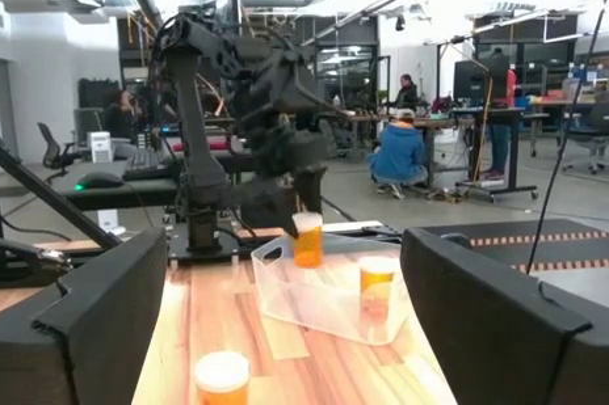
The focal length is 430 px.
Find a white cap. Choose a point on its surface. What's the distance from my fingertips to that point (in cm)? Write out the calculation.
Where the fingertips would meet: at (291, 243), depth ≈ 10.9 cm
White cap: at (221, 371), depth ≈ 35.1 cm
Ahead = object depth − fingertip depth = 35.1 − 10.9 = 24.2 cm
Right of the fingertips ≈ -3.5 cm
Down from the fingertips ≈ 14.8 cm
Straight-line distance = √(ahead² + right² + down²) = √(24.2² + (-3.5)² + 14.8²) = 28.6 cm
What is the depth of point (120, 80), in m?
5.132
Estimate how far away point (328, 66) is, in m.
5.504
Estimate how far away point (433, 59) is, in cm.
528.3
